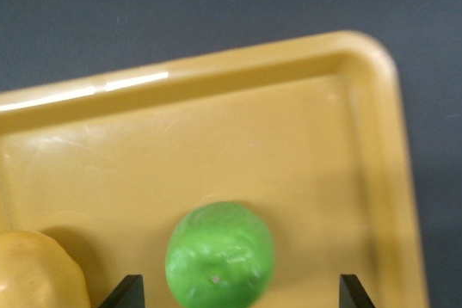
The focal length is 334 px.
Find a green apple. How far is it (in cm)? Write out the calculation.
Location: (221, 257)
Edge pixels: (165, 260), (275, 260)
Span in pixels = 275 - 165 = 110 px
Physical span: about 7.0 cm
Depth = focal length * physical span / span in pixels = 334 * 7.0 / 110 = 21.3 cm
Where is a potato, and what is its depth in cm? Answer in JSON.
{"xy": [27, 285], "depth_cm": 21.4}
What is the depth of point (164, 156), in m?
0.26
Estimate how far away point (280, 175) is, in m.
0.26
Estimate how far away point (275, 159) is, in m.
0.26
